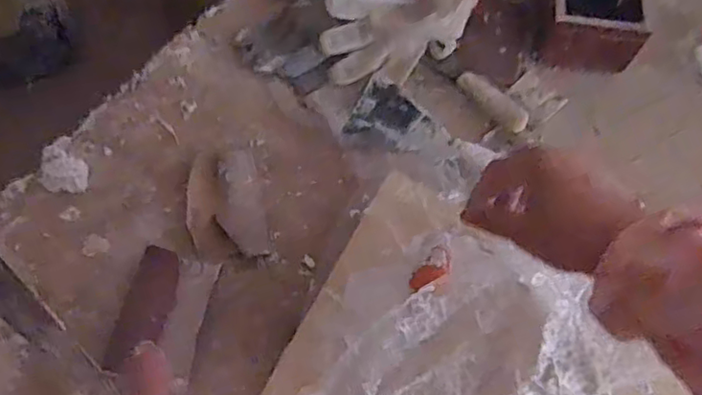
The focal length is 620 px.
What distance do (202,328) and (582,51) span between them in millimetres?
492

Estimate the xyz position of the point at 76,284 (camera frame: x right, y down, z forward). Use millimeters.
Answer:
(-249, 78, 553)

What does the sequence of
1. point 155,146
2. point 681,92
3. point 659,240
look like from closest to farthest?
point 659,240, point 155,146, point 681,92

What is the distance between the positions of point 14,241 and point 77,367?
5.42 inches

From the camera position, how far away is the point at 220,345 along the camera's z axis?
0.54 m

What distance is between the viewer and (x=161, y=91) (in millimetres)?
661

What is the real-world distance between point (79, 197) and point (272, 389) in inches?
10.56

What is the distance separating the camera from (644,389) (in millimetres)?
533

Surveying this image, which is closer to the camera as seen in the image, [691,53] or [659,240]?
[659,240]

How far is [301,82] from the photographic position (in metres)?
0.67

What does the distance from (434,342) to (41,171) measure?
1.357 feet

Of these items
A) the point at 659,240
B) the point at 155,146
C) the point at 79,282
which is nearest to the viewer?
the point at 659,240

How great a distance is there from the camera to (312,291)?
1.821ft

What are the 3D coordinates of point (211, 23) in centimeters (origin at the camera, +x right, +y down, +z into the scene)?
(-15.9, -19.6, 70.7)

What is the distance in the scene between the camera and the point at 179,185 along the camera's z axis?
618mm

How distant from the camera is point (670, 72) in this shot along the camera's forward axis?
730 mm

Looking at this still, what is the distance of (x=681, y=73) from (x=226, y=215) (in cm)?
54.0

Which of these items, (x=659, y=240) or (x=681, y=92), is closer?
(x=659, y=240)

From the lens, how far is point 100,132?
2.084 ft

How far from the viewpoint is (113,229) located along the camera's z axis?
587mm

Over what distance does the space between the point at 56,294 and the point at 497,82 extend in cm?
50.3

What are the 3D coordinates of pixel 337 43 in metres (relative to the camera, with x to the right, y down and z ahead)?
(-0.015, -0.164, 0.672)

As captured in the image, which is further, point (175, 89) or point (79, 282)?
point (175, 89)
